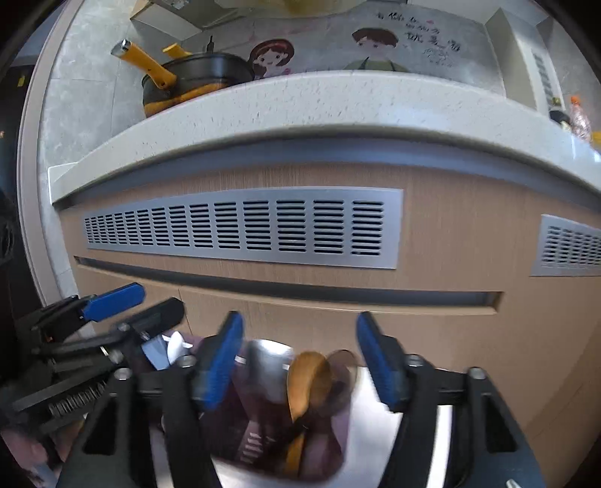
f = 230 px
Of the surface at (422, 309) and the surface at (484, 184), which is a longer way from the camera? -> the surface at (422, 309)
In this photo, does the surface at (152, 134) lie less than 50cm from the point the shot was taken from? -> yes
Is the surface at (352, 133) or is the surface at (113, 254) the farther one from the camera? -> the surface at (113, 254)
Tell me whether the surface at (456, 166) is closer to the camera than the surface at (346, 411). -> no
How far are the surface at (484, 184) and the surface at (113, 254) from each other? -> about 56.7cm
